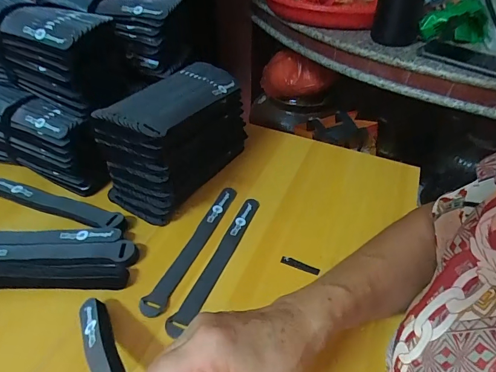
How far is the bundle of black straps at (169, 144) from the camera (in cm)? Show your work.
Endpoints: (108, 193), (244, 127)
Actual size ≈ 19.5 cm
Size in pixels = √((244 - 108)² + (193 - 127)²) = 151 px
Focal length ≈ 350 px
Distance from the camera = focal length × actual size / size in pixels = 350 × 19.5 / 151 = 45.2 cm
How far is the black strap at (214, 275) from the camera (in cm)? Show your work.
Endpoints: (258, 202), (169, 336)
Actual size ≈ 18.2 cm
Size in pixels = √((258 - 169)² + (336 - 202)²) = 161 px
Distance from the camera = focal length × actual size / size in pixels = 350 × 18.2 / 161 = 39.6 cm
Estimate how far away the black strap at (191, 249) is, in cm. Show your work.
Endpoints: (236, 193), (144, 316)
Actual size ≈ 17.9 cm
Size in pixels = √((236 - 144)² + (316 - 193)²) = 154 px
Distance from the camera = focal length × actual size / size in pixels = 350 × 17.9 / 154 = 40.7 cm
